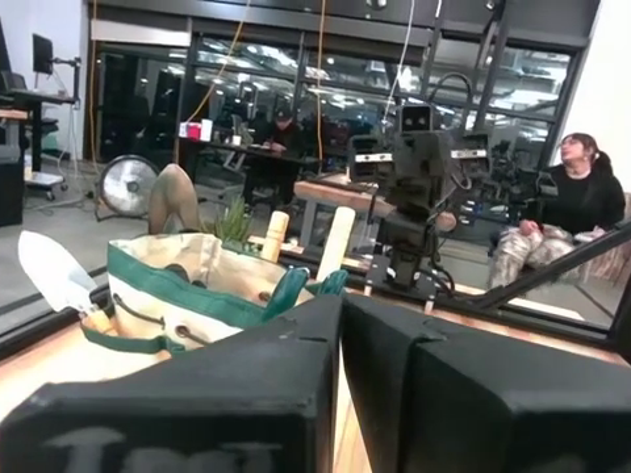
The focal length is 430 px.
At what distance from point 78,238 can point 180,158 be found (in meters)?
1.605

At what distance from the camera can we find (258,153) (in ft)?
12.814

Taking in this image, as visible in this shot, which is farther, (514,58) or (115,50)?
(115,50)

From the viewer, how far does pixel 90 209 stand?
3.711 metres

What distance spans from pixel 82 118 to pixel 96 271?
2.695 meters

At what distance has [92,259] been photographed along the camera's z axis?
2.700m

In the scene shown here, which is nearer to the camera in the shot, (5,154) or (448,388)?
(448,388)

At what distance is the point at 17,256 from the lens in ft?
8.402

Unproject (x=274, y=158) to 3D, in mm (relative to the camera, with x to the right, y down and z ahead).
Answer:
(-388, -725, 3957)

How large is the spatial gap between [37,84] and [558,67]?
4793 millimetres

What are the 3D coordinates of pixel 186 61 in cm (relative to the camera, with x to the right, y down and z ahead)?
(-138.6, -187.4, 450.4)

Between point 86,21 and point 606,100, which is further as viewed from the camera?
point 86,21

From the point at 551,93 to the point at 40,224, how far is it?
14.994ft

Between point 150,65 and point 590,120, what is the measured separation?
172.78 inches

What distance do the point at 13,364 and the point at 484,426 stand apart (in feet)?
1.548

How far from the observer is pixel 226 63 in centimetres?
447.3

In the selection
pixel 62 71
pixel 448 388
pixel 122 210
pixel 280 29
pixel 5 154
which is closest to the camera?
pixel 448 388

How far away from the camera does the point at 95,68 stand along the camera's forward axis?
4.617m

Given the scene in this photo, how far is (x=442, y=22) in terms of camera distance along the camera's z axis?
4160 millimetres

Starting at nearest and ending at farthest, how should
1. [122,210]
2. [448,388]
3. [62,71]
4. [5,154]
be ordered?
[448,388] < [5,154] < [122,210] < [62,71]

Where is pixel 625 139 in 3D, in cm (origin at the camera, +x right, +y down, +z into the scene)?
(273.3, -85.4, 382.9)

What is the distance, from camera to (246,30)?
4429 millimetres

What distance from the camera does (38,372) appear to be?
1.271ft
